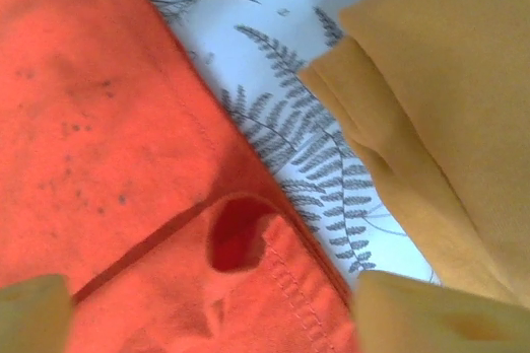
**Question:** What's the horizontal offset of the orange cloth at [48, 146] from the tool tip in this view? Give it in mm.
**Answer:** 73 mm left.

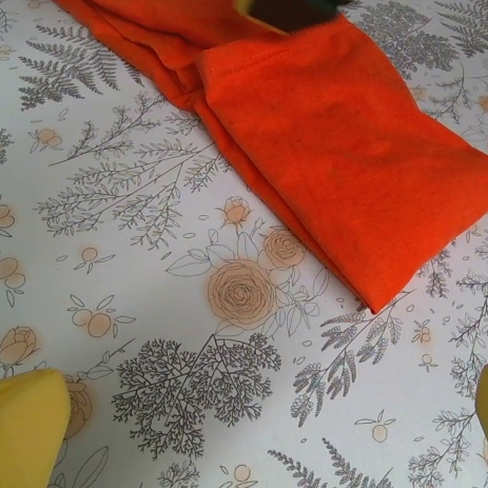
**Question:** What's the horizontal offset of the orange cloth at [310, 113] from the tool tip in this view? Give it in mm.
**Answer:** 30 mm right.

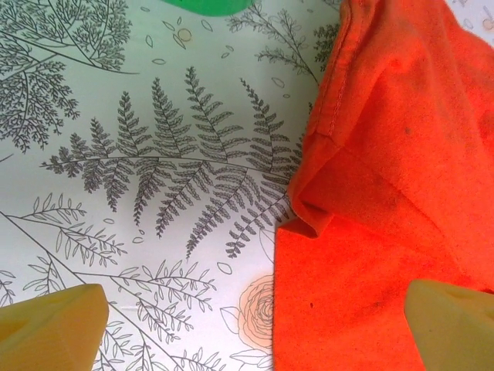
**Question:** What's the horizontal offset of the orange cloth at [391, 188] from the tool tip in this view? Give it in mm.
**Answer:** 73 mm right.

